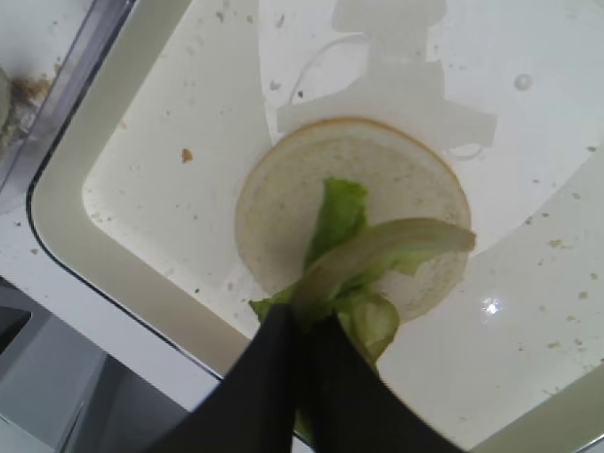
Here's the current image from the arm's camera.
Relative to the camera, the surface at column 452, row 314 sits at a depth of two hundred twenty-one millimetres.
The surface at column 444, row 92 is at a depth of one hundred eighty-two millimetres.
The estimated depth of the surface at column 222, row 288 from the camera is two hundred thirty-eight millimetres.
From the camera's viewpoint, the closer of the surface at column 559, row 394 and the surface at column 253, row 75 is the surface at column 253, row 75.
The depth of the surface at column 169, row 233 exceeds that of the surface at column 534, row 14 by sixty-four millimetres.
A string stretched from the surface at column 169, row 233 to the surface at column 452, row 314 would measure one hundred thirty-nine millimetres.
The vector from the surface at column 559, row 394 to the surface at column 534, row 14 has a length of one hundred seventy-one millimetres.
